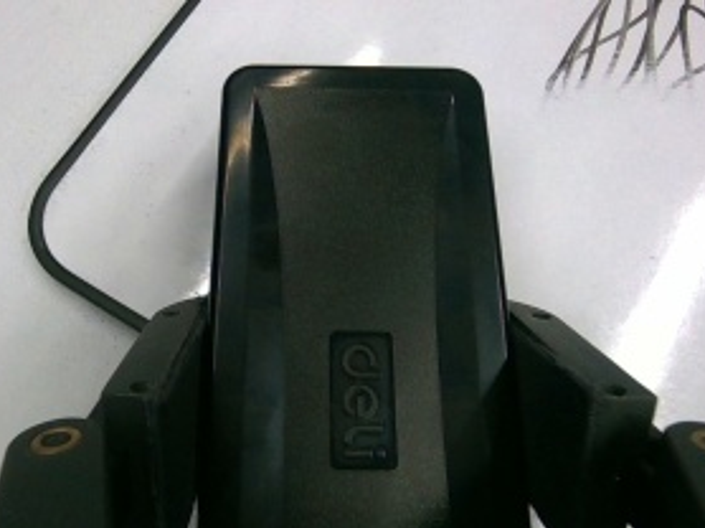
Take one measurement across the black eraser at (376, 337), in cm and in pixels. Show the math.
Physical span ≈ 4.2 cm
Endpoints: (214, 337), (505, 337)
Span in pixels = 505 − 214 = 291 px
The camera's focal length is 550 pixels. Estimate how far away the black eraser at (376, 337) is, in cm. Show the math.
Depth = focal length × physical span / span in pixels = 550 × 4.2 / 291 = 7.9 cm
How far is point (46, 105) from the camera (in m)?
0.144
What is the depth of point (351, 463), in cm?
7.2
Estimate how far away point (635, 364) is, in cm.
11.2
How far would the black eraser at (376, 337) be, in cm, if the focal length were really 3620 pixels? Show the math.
Depth = focal length × physical span / span in pixels = 3620 × 4.2 / 291 = 52.2 cm
